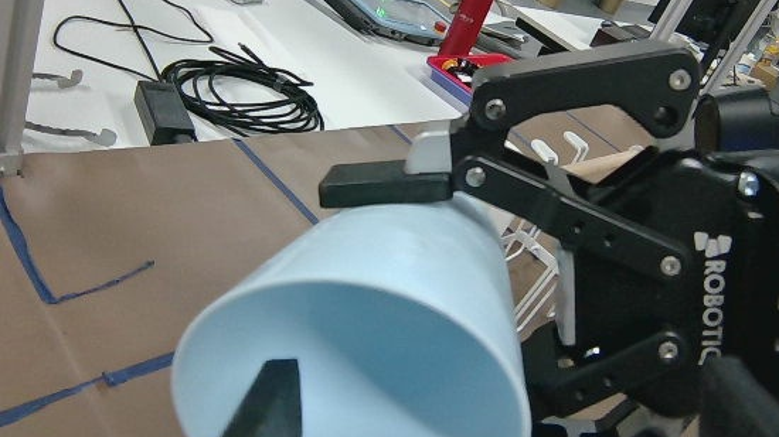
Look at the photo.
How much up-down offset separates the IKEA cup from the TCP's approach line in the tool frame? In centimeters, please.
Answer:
up: 0.8
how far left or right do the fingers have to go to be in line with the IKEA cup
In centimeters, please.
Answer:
left: 2.3
